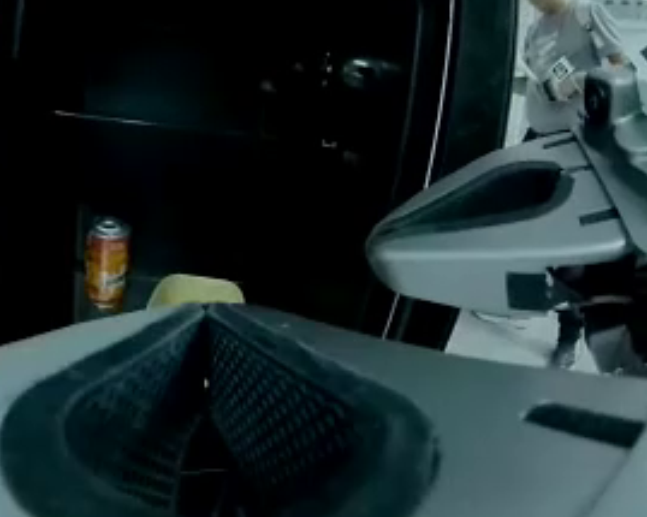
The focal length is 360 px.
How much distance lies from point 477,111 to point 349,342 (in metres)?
0.230

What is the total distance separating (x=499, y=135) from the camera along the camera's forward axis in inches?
10.31

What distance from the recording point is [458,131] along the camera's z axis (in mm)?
263

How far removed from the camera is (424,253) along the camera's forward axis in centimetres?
15.3

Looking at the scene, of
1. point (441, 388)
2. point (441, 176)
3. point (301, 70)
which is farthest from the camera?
point (301, 70)

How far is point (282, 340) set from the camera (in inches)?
3.70

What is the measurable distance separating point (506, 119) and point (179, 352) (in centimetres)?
26.6

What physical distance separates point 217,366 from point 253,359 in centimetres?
1.9

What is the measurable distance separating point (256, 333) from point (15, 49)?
0.823ft

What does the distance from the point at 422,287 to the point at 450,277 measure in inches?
0.55

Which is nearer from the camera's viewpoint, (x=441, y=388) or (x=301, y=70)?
(x=441, y=388)

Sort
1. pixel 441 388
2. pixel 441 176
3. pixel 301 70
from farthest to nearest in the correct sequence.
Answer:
pixel 301 70, pixel 441 176, pixel 441 388

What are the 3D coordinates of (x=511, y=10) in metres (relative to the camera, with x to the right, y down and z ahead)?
(0.148, -0.161, 0.223)

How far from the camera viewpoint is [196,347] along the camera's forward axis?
0.342ft

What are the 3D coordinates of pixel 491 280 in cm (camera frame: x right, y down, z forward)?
(6.2, 1.0, 14.1)

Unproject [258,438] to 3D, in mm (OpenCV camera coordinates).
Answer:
(-14, 47, 95)

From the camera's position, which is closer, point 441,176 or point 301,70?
point 441,176

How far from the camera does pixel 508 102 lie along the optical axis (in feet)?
0.832

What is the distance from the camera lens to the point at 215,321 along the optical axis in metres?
0.107

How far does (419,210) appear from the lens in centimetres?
17.7

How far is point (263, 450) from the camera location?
0.094 meters

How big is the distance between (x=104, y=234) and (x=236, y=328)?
387 mm
